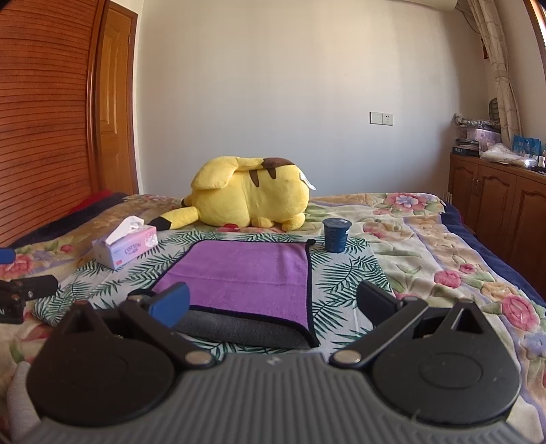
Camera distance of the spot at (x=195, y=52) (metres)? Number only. 1.46
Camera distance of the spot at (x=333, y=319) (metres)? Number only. 0.34
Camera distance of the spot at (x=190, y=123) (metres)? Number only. 1.65
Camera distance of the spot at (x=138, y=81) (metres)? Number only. 1.58
